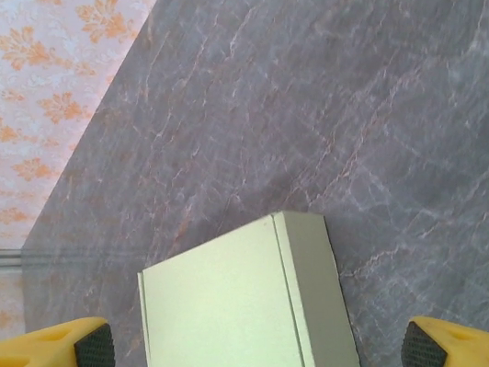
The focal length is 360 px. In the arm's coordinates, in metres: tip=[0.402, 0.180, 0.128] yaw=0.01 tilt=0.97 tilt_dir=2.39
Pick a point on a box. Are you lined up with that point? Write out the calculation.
Box: at (233, 335)
Spot straight below the gripper: (427, 296)
Gap right in the picture ≈ -0.090 m
Gap up in the picture ≈ -0.025 m
Picture right, in the arm's axes = (cos(yaw), sin(yaw)) = (cos(0.01), sin(0.01)) = (1.000, 0.010)
Picture up, in the arm's axes = (-sin(yaw), cos(yaw)) = (-0.010, 1.000)
Move = gap right × picture right + gap up × picture up = -0.090 × (1.000, 0.010) + (-0.025) × (-0.010, 1.000) = (-0.090, -0.026) m
Goal = tip + move = (0.402, 0.180) + (-0.090, -0.026) = (0.312, 0.154) m
Distance to move = √((-0.090)² + (-0.026)²) = 0.094 m
Lined up (within 0.02 m)? 0.094 ≥ 0.02, so no
